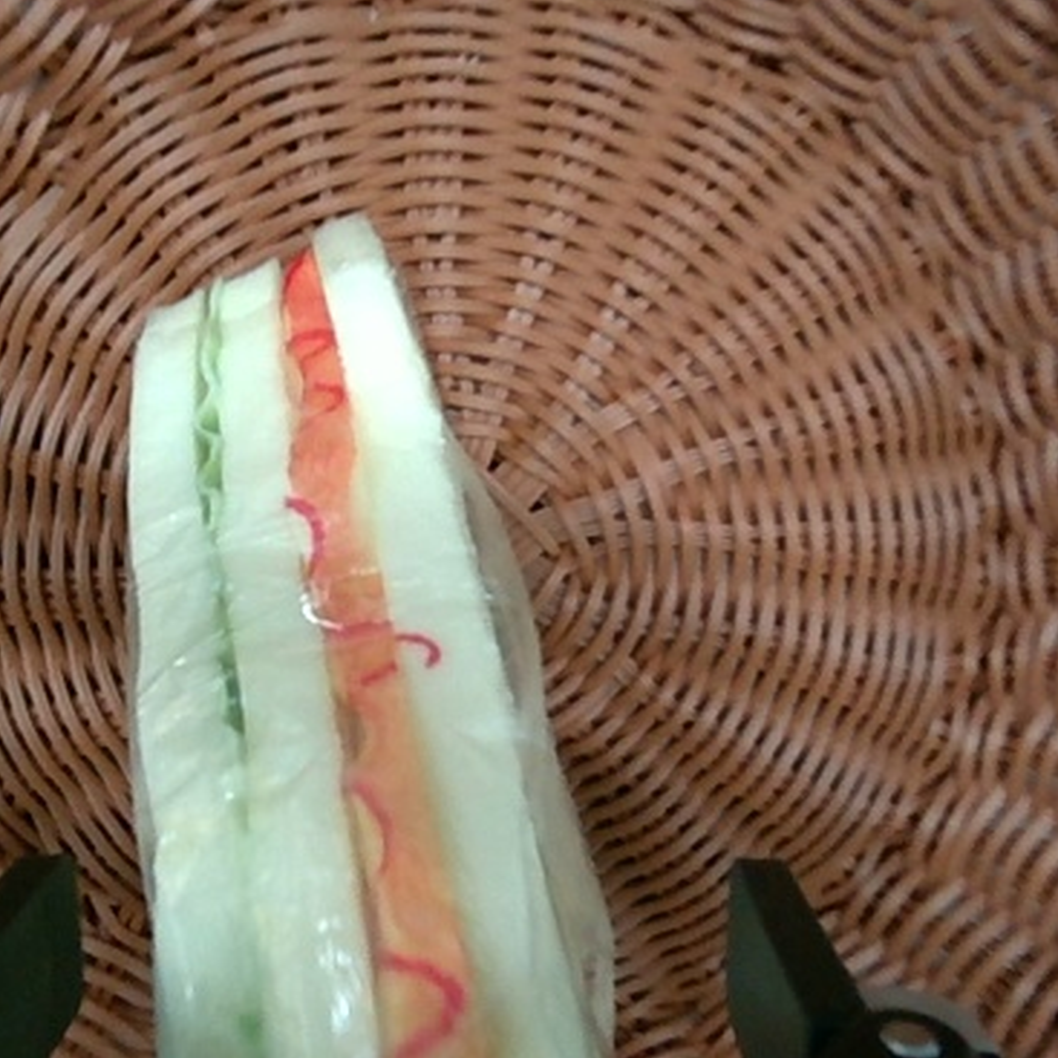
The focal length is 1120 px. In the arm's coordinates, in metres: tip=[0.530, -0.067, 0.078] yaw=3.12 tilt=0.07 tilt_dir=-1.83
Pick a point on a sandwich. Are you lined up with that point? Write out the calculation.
Sandwich: pixel (358, 739)
Where the gripper would land: (412, 880)
Error right in the picture ≈ -0.005 m
Error up in the picture ≈ 0.029 m
Picture right, in the arm's axes = (cos(yaw), sin(yaw)) = (cos(3.12), sin(3.12)) = (-1.000, 0.022)
Picture up, in the arm's axes = (-sin(yaw), cos(yaw)) = (-0.022, -1.000)
Move = error right × picture right + error up × picture up = -0.005 × (-1.000, 0.022) + 0.029 × (-0.022, -1.000) = (0.004, -0.029) m
Target = tip + move = (0.530, -0.067) + (0.004, -0.029) = (0.534, -0.096) m
Length of the move = √(0.004² + (-0.029)²) = 0.029 m
Lined up (within 0.02 m)? 0.029 ≥ 0.02, so no
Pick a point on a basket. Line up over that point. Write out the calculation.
Basket: pixel (921, 393)
Where the gripper would land: (412, 880)
Error right in the picture ≈ 0.097 m
Error up in the picture ≈ 0.070 m
Picture right, in the arm's axes = (cos(yaw), sin(yaw)) = (cos(3.12), sin(3.12)) = (-1.000, 0.022)
Picture up, in the arm's axes = (-sin(yaw), cos(yaw)) = (-0.022, -1.000)
Move = error right × picture right + error up × picture up = 0.097 × (-1.000, 0.022) + 0.070 × (-0.022, -1.000) = (-0.099, -0.068) m
Target = tip + move = (0.530, -0.067) + (-0.099, -0.068) = (0.431, -0.135) m
Length of the move = √((-0.099)² + (-0.068)²) = 0.120 m
Lined up before moving (within 0.02 m)? 0.120 ≥ 0.02, so no
